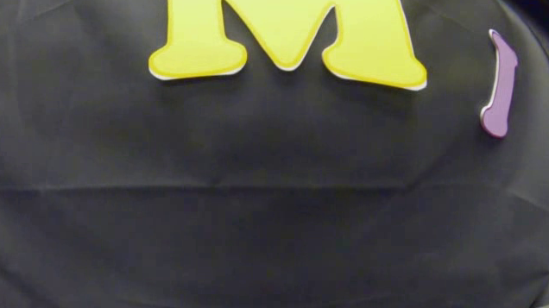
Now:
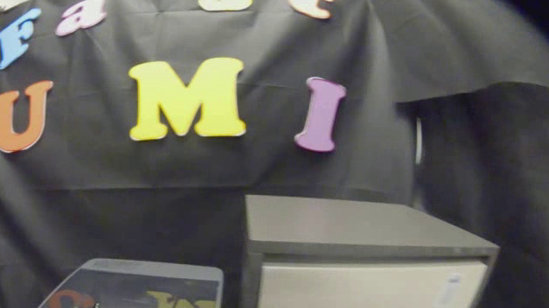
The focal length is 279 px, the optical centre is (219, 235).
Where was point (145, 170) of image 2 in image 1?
[190, 119]
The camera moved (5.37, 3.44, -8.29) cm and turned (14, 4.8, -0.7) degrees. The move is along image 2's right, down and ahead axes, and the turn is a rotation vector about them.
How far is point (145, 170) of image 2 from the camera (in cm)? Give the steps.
Same point in image 1: (190, 119)
Lens distortion: too large to triangulate
Depth: about 39.0 cm
